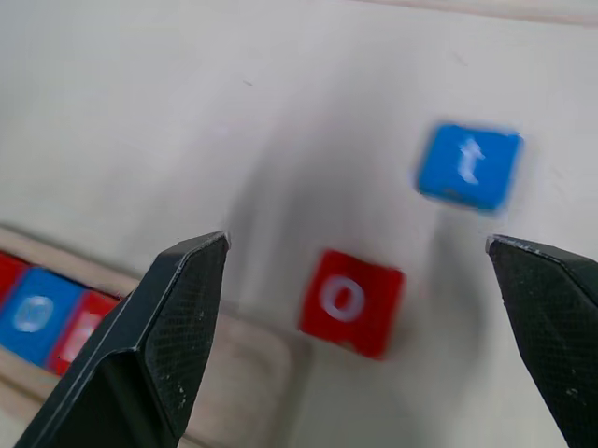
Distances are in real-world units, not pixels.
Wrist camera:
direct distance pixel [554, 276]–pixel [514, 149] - 7.1 cm
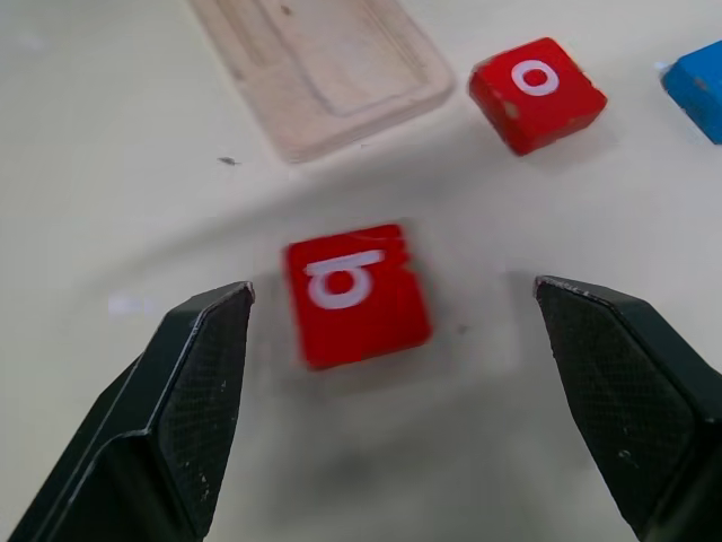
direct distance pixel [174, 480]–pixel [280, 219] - 7.0 cm
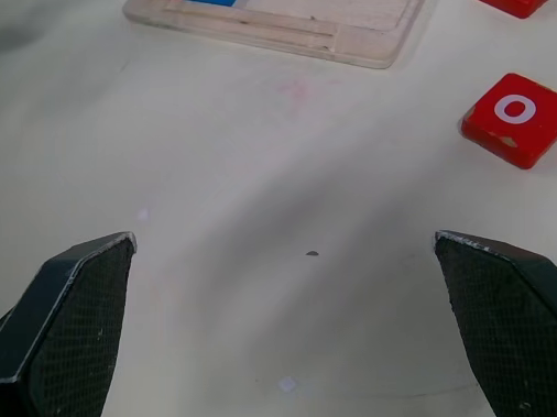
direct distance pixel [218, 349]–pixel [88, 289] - 8.9 cm
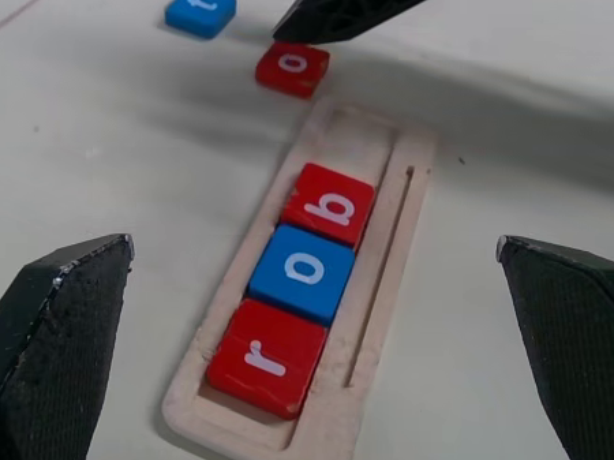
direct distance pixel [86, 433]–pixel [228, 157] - 15.9 cm
